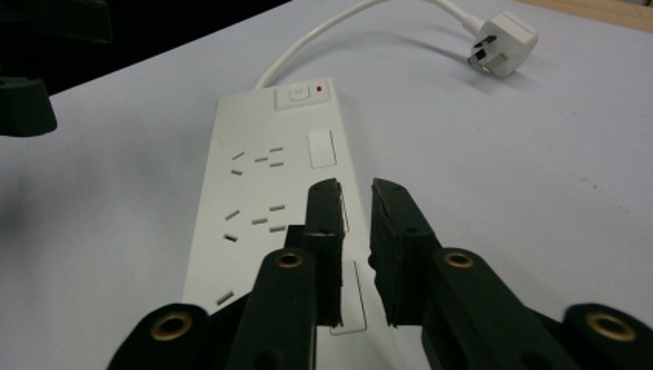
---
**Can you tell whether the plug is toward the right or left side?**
right

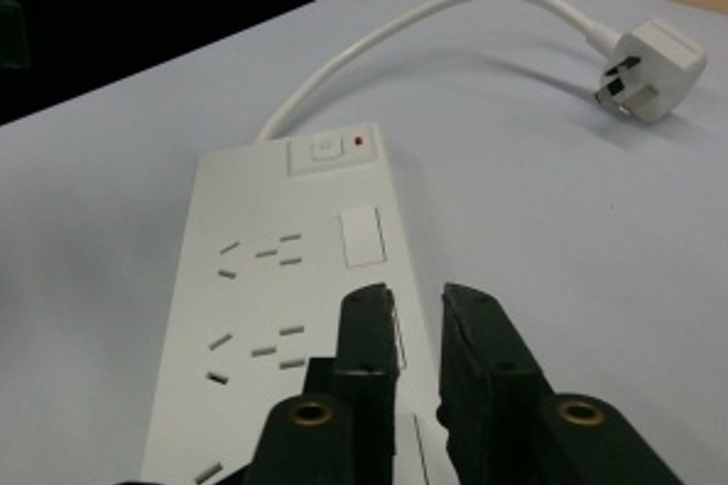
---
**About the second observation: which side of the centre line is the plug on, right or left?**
right

